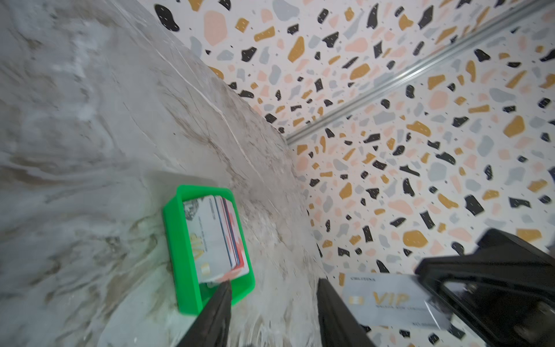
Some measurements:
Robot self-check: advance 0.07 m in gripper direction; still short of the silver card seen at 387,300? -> No.
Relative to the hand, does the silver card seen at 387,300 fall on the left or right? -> right
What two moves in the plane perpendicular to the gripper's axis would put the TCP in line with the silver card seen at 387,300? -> Right by 0.087 m; down by 0.056 m.
